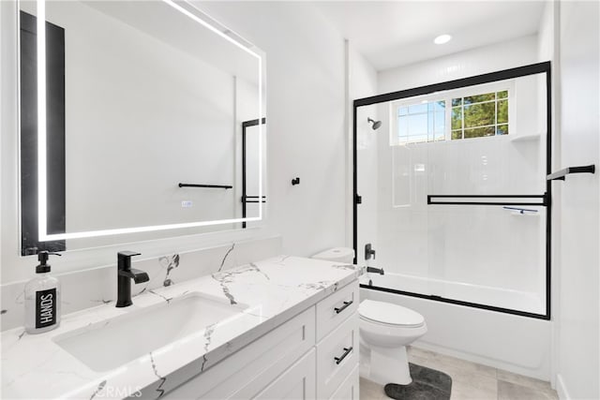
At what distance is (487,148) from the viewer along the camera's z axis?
104 inches

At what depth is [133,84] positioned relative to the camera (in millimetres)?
1078

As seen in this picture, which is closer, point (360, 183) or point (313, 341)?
point (313, 341)

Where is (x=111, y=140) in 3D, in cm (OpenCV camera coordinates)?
(-64, -20, 101)

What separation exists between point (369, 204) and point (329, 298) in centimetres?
198

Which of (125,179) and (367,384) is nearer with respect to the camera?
(125,179)

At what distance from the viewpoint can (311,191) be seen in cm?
212

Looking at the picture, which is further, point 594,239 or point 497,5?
point 497,5

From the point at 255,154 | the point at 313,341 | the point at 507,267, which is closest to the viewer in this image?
the point at 313,341

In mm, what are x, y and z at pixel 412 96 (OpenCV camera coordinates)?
(942, -867, 2486)

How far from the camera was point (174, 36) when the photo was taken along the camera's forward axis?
123 cm

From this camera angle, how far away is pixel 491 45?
9.10 ft

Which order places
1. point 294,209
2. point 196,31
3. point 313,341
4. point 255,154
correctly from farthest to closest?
point 294,209
point 255,154
point 196,31
point 313,341

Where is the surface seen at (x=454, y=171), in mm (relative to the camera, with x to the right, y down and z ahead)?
(1414, -258, 2713)

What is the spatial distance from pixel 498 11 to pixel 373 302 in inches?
94.5

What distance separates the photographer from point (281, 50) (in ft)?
6.00

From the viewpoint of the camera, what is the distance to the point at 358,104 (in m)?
2.74

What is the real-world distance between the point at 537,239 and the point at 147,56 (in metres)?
2.97

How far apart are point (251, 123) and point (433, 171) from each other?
1931 mm

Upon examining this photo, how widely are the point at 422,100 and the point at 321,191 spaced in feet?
4.48

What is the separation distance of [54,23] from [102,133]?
1.08ft

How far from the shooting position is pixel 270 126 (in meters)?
1.72

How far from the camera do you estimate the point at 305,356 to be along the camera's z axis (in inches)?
38.4
